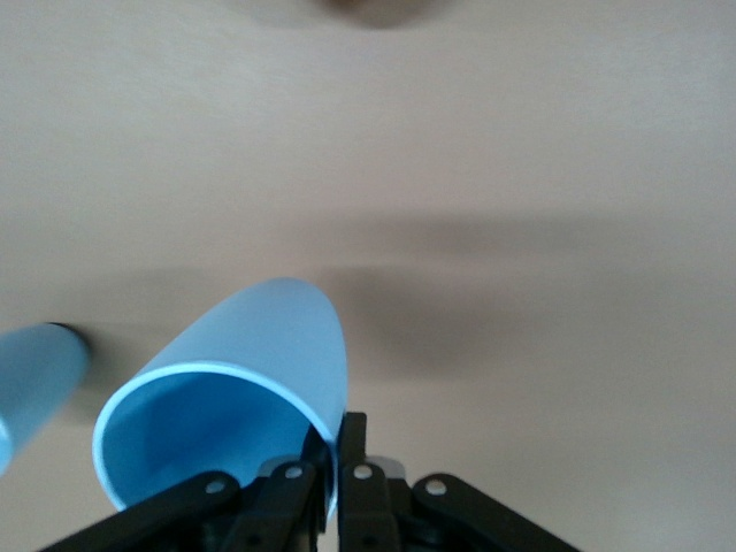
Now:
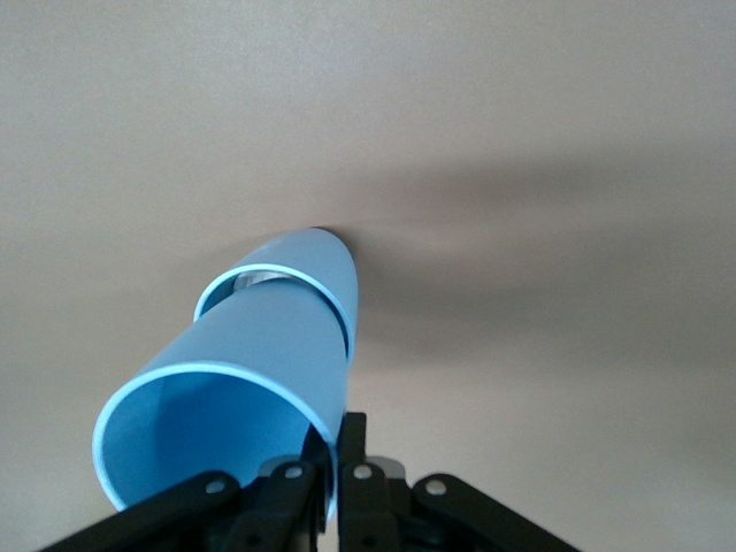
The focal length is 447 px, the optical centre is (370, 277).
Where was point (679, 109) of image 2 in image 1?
[339, 272]
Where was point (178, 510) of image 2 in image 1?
on the gripper
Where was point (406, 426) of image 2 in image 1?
hidden
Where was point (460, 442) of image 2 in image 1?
hidden
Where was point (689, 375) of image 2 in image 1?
hidden
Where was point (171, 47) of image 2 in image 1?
out of view
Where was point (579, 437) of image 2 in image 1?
hidden
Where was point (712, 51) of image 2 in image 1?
[358, 235]
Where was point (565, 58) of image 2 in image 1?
[252, 224]
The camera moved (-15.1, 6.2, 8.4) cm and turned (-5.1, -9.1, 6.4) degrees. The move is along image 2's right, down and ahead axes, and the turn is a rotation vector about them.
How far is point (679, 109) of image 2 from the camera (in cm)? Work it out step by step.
In image 1: (339, 272)
Lens distortion: small
Without the rotation = (339, 272) rotated by (5.1, 9.1, -6.4) degrees = (407, 232)
Disparity in x = 407 − 679 = -272 px
Pixels from centre = 407 − 370 = 37 px
Depth = (focal length × move right − pixels from centre × move ahead) / disparity = (447 × (-15.1) − 37 × 8.4) / (-272) = (-6749.7 − 310.8) / (-272) = -7060.5 / (-272) = 26.0 cm
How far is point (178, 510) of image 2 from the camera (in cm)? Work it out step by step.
In image 1: it moves with the camera, so can't triangulate
Depth ≈ 10.0 cm
